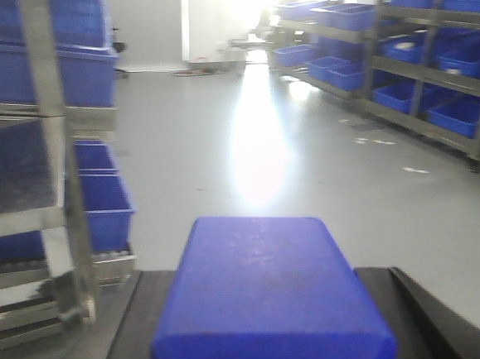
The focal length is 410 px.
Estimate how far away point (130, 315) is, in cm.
9.2
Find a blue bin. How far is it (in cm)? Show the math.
Position in the image: (269, 314)
Edge pixels: (164, 307), (375, 307)
Apparent size = 375 - 164 = 211 px
Real size: about 4.1 cm
Distance = focal length * real size / apparent size = 410 * 4.1 / 211 = 8.0 cm
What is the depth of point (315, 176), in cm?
260.4
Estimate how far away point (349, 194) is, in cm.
238.1
